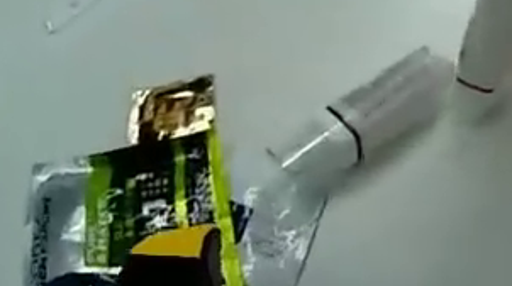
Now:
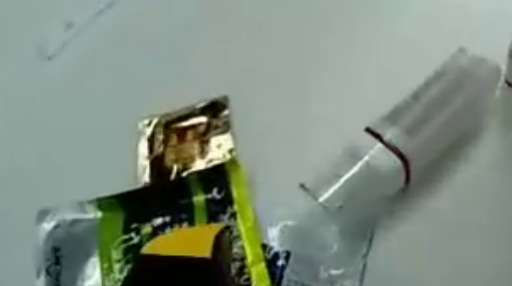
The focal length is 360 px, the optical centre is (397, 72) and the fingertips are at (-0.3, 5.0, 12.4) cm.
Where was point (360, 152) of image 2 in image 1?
[321, 127]
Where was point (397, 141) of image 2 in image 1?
[354, 121]
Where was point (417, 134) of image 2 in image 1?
[370, 116]
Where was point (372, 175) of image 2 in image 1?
[329, 148]
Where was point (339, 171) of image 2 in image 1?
[302, 142]
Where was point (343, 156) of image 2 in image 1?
[305, 129]
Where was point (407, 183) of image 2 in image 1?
[360, 159]
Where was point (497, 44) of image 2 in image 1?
[455, 45]
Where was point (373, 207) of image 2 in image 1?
[329, 177]
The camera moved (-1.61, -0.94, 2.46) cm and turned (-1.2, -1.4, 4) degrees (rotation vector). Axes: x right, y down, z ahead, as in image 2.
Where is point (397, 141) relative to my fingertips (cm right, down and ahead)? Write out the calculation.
Same point in image 1: (354, 121)
Lens distortion: small
Corrected for the turn = (354, 121) rotated by (1.2, 1.4, -4) degrees = (366, 116)
Parallax in x = 366 - 397 = -31 px
Pixels from centre = 366 - 397 = -31 px
Depth = (focal length * move right - pixels from centre * move ahead) / parallax = (360 * (-1.61) - (-31) * 2.46) / (-31) = (-579.6 - (-76.26)) / (-31) = -503.34 / (-31) = 16.2 cm
Right of the camera = (x - centre x) * depth / focal length = (397 - 397) * 16.2 / 360 = 0.0 cm
Down from the camera = (y - centre y) * depth / focal length = (141 - 72) * 16.2 / 360 = 3.1 cm
Offset = (right, down, depth) - fingertips = (0.0, 3.1, 16.2) - (-0.3, 5.0, 12.4) = (0.3, -1.9, 3.8) cm
If I closed now, would that point be between the fingertips? no
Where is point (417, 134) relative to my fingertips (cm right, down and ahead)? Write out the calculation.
Same point in image 1: (370, 116)
Lens distortion: small
Corrected for the turn = (370, 116) rotated by (1.2, 1.4, -4) degrees = (382, 110)
Parallax in x = 382 - 417 = -35 px
Pixels from centre = 382 - 397 = -15 px
Depth = (focal length * move right - pixels from centre * move ahead) / parallax = (360 * (-1.61) - (-15) * 2.46) / (-35) = (-579.6 - (-36.9)) / (-35) = -542.7 / (-35) = 15.5 cm
Right of the camera = (x - centre x) * depth / focal length = (417 - 397) * 15.5 / 360 = 0.9 cm
Down from the camera = (y - centre y) * depth / focal length = (134 - 72) * 15.5 / 360 = 2.7 cm
Offset = (right, down, depth) - fingertips = (0.9, 2.7, 15.5) - (-0.3, 5.0, 12.4) = (1.2, -2.3, 3.1) cm
If I closed now, would that point be between the fingertips? no
